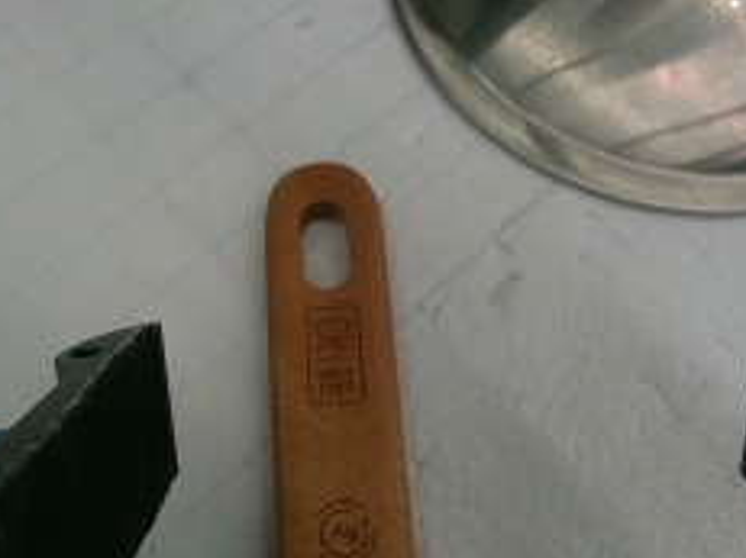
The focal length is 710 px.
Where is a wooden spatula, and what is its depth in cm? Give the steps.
Position in the image: (340, 430)
Edges: (273, 448), (401, 438)
Apparent span = sqrt((401 - 273)^2 + (448 - 438)^2) = 128 px
True span: about 2.4 cm
Distance from the camera = focal length * true span / apparent span = 710 * 2.4 / 128 = 13.3 cm
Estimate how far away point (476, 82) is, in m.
0.166
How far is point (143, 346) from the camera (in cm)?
9.1
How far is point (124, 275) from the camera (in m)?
0.149
